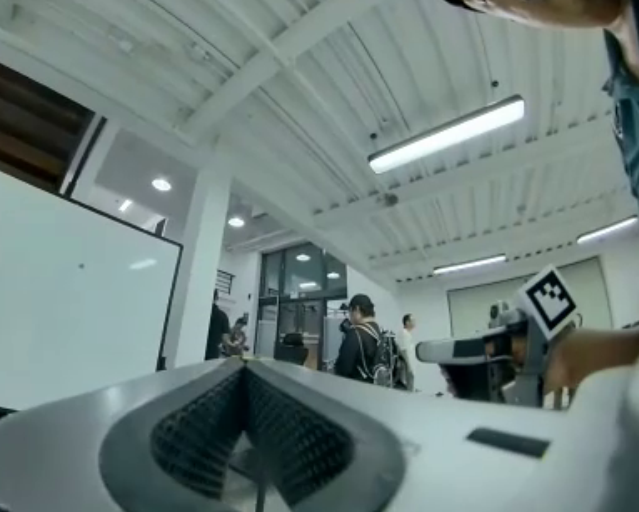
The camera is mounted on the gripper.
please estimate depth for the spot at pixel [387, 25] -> I'd say 120.0 centimeters.
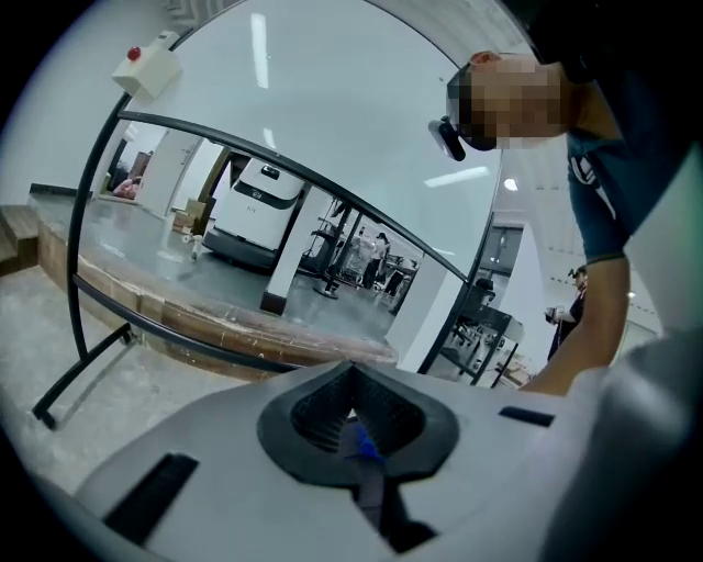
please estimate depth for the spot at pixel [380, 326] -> I'd say 142.9 centimeters.
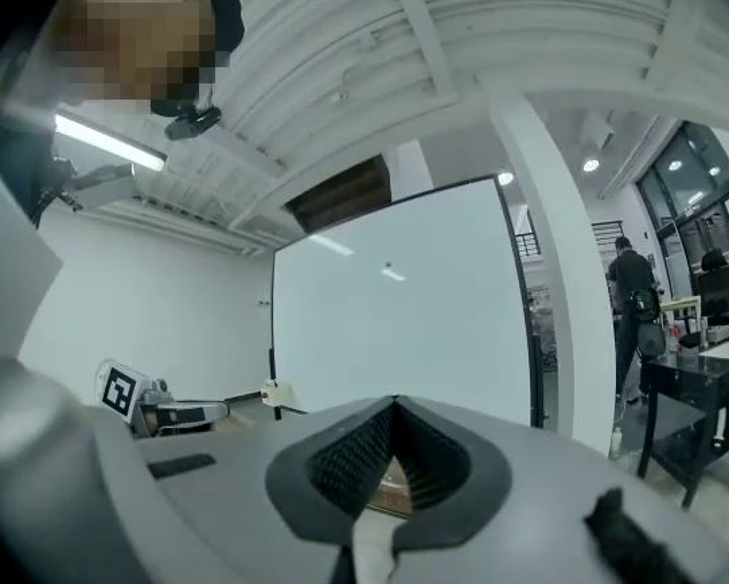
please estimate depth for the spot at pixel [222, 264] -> I'd say 269.5 centimeters.
